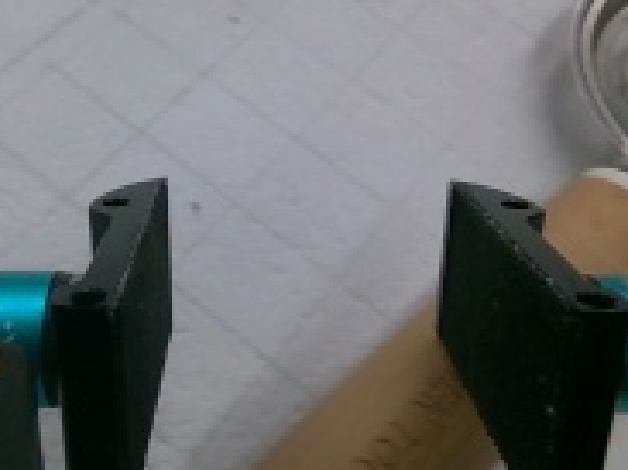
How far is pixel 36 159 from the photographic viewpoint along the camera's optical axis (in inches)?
5.34

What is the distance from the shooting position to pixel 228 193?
0.140 meters

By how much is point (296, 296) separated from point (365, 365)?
0.093ft

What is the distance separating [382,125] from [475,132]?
0.064 ft

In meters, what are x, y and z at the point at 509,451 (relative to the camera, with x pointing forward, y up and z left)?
(0.085, -0.024, -0.021)

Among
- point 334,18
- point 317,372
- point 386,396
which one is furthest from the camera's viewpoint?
point 334,18

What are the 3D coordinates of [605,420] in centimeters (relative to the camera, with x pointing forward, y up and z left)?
(7.5, -1.8, -2.7)

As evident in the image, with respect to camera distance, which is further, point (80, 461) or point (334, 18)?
point (334, 18)

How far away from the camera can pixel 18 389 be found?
2.44 inches

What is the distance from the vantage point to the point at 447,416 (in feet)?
0.339

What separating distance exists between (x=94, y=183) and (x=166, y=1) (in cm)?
4.9

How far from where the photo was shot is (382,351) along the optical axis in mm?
116

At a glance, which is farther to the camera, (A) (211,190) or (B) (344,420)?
(A) (211,190)

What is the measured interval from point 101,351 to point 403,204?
3.38 inches

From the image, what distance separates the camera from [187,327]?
12.6 cm

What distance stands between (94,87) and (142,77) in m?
0.010

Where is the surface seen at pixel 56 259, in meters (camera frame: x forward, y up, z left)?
(0.127, -0.004, 0.045)

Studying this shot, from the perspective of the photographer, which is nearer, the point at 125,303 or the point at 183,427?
the point at 125,303

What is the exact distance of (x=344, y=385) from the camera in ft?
0.385

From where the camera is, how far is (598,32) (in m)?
0.176

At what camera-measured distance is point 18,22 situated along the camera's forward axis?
0.150 metres

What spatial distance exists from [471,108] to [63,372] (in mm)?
114

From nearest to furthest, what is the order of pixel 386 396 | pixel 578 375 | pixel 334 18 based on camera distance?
pixel 578 375 < pixel 386 396 < pixel 334 18
